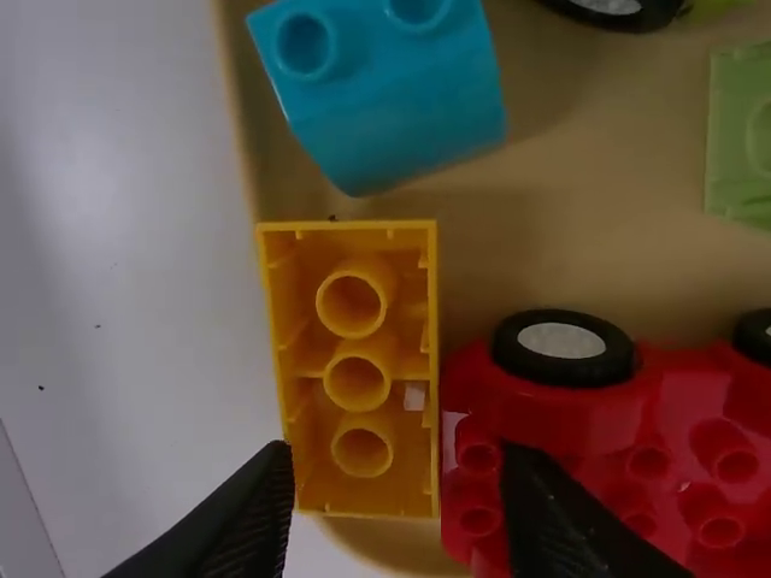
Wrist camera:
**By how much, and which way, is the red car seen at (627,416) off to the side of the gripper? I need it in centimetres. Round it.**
4 cm right

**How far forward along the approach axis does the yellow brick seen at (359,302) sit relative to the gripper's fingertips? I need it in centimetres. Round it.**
roughly 1 cm

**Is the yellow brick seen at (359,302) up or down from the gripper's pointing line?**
up

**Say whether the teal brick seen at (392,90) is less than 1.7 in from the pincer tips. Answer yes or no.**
no

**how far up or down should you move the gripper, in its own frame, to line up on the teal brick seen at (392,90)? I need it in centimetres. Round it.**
7 cm up

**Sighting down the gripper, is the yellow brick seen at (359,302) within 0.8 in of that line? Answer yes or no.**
no

